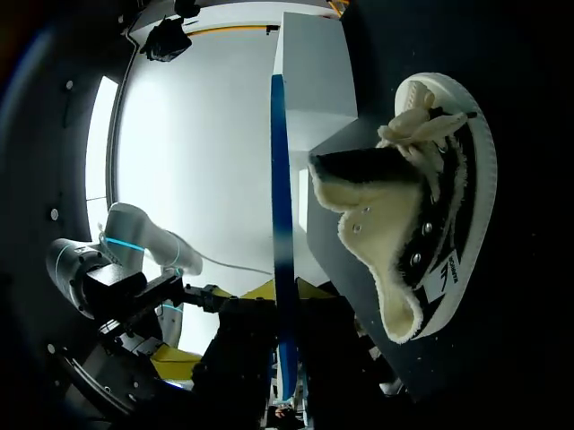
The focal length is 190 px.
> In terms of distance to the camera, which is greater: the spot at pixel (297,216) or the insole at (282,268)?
The spot at pixel (297,216).
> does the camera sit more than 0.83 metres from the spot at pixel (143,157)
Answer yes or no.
Yes.
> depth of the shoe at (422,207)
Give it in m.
0.09 metres.
